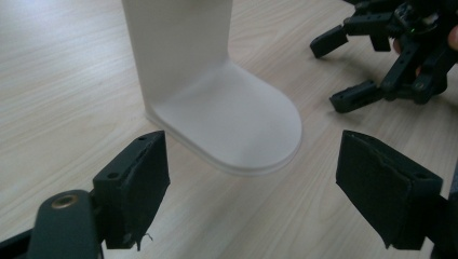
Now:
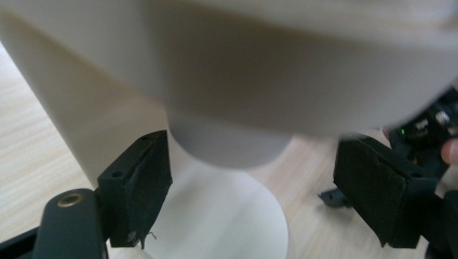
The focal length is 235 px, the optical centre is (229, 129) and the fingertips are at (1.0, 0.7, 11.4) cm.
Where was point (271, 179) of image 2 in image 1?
[288, 87]
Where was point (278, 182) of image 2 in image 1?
[294, 91]
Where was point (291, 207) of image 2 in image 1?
[305, 110]
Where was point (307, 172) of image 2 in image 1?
[320, 86]
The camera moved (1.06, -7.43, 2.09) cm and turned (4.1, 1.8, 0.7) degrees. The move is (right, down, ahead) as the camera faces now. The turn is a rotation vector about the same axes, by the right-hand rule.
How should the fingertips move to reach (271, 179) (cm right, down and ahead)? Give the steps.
Same point in image 1: (288, 87)
Lens distortion: small
Without the rotation = (288, 87) rotated by (-4.1, -1.8, -0.7) degrees = (279, 104)
Shift in y = 104 - 179 = -75 px
Pixels from centre = 104 - 129 = -25 px
Depth = (focal length * move down - pixels from centre * move ahead) / shift = (235 * (-7.43) - (-25) * 2.09) / (-75) = (-1746.05 - (-52.25)) / (-75) = -1693.8 / (-75) = 22.6 cm
Right of the camera = (x - centre x) * depth / focal length = (271 - 229) * 22.6 / 235 = 4.0 cm
Down from the camera = (y - centre y) * depth / focal length = (179 - 129) * 22.6 / 235 = 4.8 cm
Offset = (right, down, depth) - fingertips = (4.0, 4.8, 22.6) - (1.0, 0.7, 11.4) = (3.0, 4.1, 11.2) cm
Between the fingers? no
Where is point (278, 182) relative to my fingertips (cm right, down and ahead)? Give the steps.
Same point in image 1: (294, 91)
Lens distortion: small
Without the rotation = (294, 91) rotated by (-4.1, -1.8, -0.7) degrees = (285, 108)
Shift in y = 108 - 182 = -74 px
Pixels from centre = 108 - 129 = -21 px
Depth = (focal length * move down - pixels from centre * move ahead) / shift = (235 * (-7.43) - (-21) * 2.09) / (-74) = (-1746.05 - (-43.89)) / (-74) = -1702.16 / (-74) = 23.0 cm
Right of the camera = (x - centre x) * depth / focal length = (278 - 229) * 23.0 / 235 = 4.8 cm
Down from the camera = (y - centre y) * depth / focal length = (182 - 129) * 23.0 / 235 = 5.2 cm
Offset = (right, down, depth) - fingertips = (4.8, 5.2, 23.0) - (1.0, 0.7, 11.4) = (3.8, 4.5, 11.6) cm
Between the fingers? no
